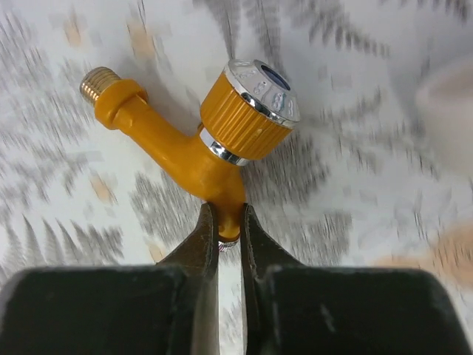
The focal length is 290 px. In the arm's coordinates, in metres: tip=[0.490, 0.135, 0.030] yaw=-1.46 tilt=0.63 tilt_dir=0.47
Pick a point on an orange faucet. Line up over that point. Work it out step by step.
Orange faucet: pixel (248, 109)
Going straight down, the gripper lands at: (231, 212)
Gap right in the image ~ 0.014 m
Gap up in the image ~ 0.054 m
Image right, in the arm's axes = (cos(yaw), sin(yaw)) = (cos(-1.46), sin(-1.46)) = (0.111, -0.994)
Image up, in the arm's axes = (-sin(yaw), cos(yaw)) = (0.994, 0.111)
Move = gap right * image right + gap up * image up = 0.014 * (0.111, -0.994) + 0.054 * (0.994, 0.111) = (0.055, -0.008) m
Target = tip + move = (0.490, 0.135) + (0.055, -0.008) = (0.545, 0.127) m
Length of the move = sqrt(0.055**2 + (-0.008)**2) = 0.056 m
Already lined up (within 0.02 m)? 0.056 >= 0.02, so no
